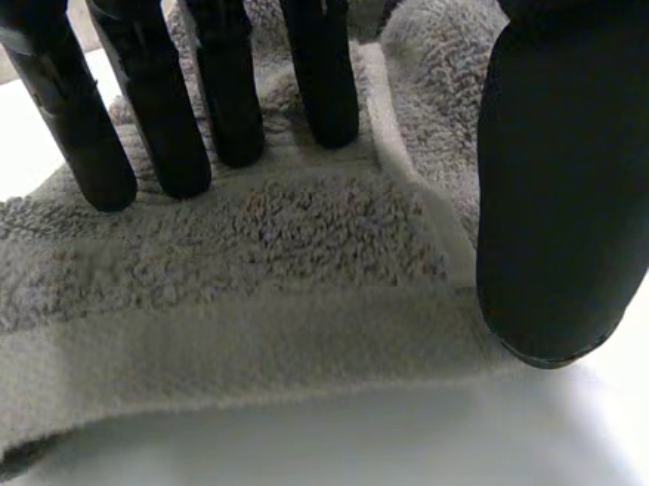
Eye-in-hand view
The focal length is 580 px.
1. Work out how far the surface at (12, 89) is from the camera's viewpoint.
approx. 590 mm
2. What's the depth of the surface at (328, 423) in this frame?
approx. 281 mm
3. Please report the distance between the lens and the surface at (639, 440).
approx. 262 mm
4. Please tell me the depth of the surface at (346, 479) as seen from the camera.
approx. 260 mm
5. How far does the surface at (11, 157) lie from the point of view of this shot?
approx. 489 mm
6. If I'm looking through this camera, how far away is the surface at (509, 436)?
approx. 268 mm
7. How far is the surface at (540, 470) from where the picture was taken?
approx. 256 mm
